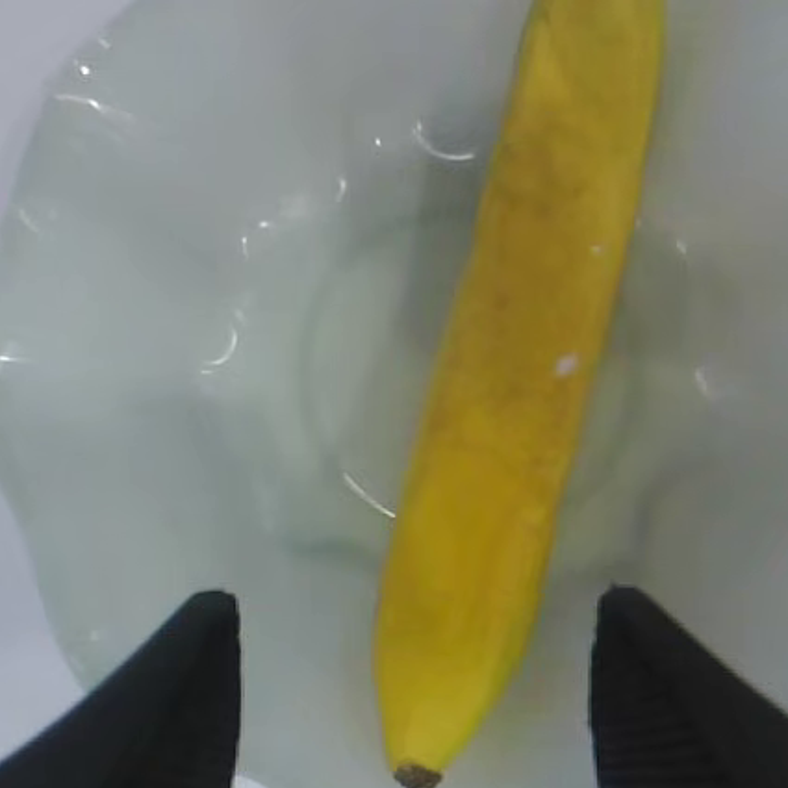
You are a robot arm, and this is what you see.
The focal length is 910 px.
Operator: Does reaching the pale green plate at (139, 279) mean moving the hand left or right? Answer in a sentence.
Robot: Relative to the gripper, the pale green plate at (139, 279) is on the left.
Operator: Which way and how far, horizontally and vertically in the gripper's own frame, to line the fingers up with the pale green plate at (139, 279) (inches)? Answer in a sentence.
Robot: To center the pale green plate at (139, 279) on the tool axis, the gripper moves 2.8in to the left and 0.8in up.
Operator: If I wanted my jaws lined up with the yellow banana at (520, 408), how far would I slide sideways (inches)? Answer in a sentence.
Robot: The arm's lateral step to align the jaws with the yellow banana at (520, 408) is 0.9in to the right.
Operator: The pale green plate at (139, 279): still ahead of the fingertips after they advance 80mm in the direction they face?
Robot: Yes
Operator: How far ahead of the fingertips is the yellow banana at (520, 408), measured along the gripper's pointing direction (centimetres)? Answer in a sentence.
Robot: In the pointing direction, the distance still to close between the jaws and the yellow banana at (520, 408) is 8.1cm.
